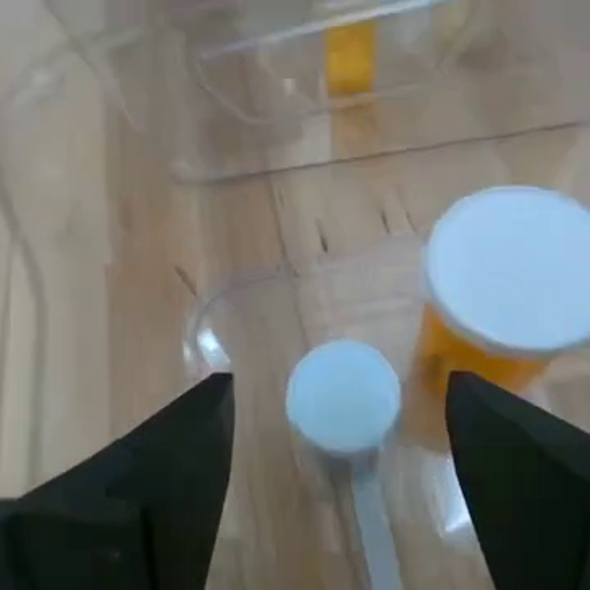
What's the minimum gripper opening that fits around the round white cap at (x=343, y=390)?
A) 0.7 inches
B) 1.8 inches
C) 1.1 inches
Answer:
C
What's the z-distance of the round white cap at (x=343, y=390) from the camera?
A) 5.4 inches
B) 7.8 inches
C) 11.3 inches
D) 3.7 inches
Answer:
A
